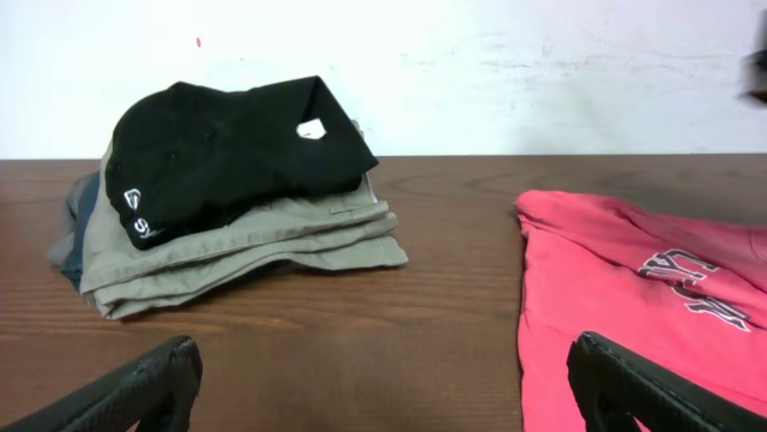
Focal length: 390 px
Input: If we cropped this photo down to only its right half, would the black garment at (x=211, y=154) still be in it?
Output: no
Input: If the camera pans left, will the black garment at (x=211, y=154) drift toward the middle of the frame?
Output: yes
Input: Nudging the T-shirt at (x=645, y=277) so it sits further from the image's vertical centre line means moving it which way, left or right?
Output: right
